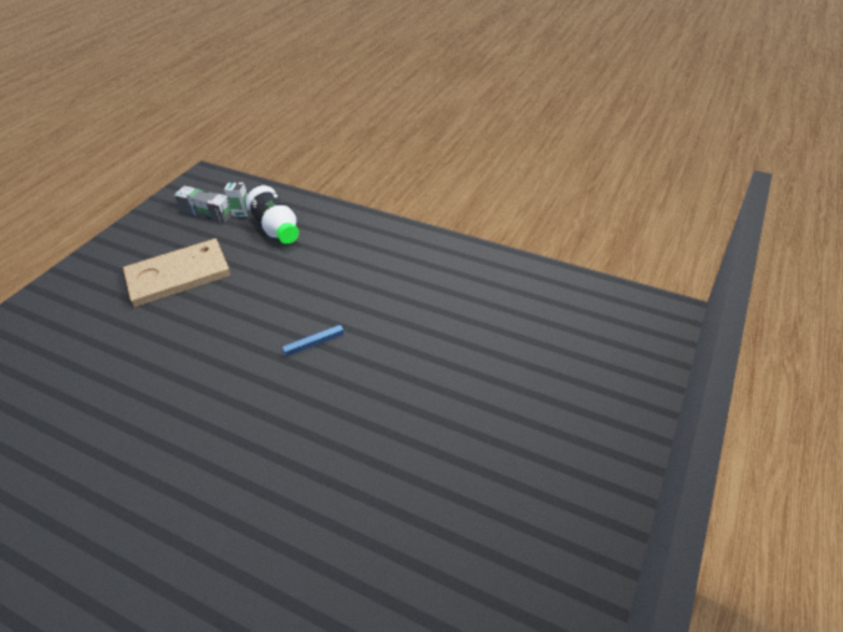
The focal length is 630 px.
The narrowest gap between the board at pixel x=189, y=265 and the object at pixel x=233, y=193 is 0.073 meters.
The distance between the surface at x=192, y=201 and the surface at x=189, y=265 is 0.141 meters.
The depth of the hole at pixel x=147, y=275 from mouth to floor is 0.005 meters.
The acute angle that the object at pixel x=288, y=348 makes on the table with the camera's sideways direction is 26 degrees.
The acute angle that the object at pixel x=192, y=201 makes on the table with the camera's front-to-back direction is 64 degrees.
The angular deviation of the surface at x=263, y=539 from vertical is 90 degrees.
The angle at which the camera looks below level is 46 degrees.
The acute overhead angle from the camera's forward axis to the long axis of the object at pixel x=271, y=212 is 30 degrees.
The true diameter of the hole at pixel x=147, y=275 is 0.030 meters.
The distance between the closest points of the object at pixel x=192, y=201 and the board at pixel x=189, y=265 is 0.056 meters.
